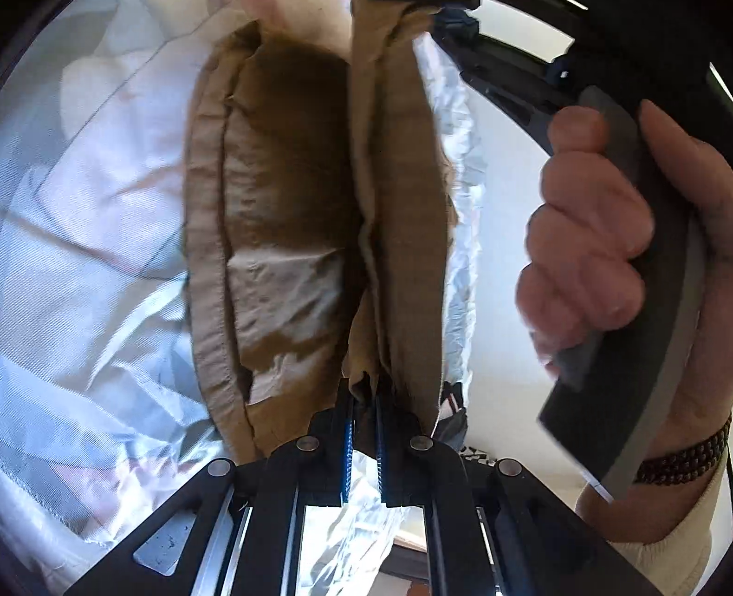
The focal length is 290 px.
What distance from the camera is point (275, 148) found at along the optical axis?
0.118 m

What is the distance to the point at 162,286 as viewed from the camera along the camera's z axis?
0.098 meters

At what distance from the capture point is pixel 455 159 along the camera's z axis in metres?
0.552

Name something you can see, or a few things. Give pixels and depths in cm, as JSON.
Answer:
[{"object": "tan garment", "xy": [293, 190], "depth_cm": 13.0}]

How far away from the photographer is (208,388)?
0.402 feet

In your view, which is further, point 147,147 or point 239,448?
point 239,448

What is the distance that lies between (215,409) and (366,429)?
0.268ft

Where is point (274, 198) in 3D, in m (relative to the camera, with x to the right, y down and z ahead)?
(-0.043, -0.047, 0.124)

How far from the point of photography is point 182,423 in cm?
11.2

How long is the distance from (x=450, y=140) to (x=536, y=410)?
1469mm

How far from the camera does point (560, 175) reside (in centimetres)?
6.1

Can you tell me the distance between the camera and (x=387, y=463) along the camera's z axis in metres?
0.071

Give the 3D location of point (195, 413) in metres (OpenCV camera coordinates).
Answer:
(-0.088, 0.058, 0.120)

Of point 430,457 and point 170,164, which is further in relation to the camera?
point 170,164

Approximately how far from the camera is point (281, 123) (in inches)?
4.58

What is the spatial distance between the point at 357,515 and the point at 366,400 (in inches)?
16.84

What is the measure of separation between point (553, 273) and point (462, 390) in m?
0.877

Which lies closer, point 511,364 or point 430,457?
point 430,457
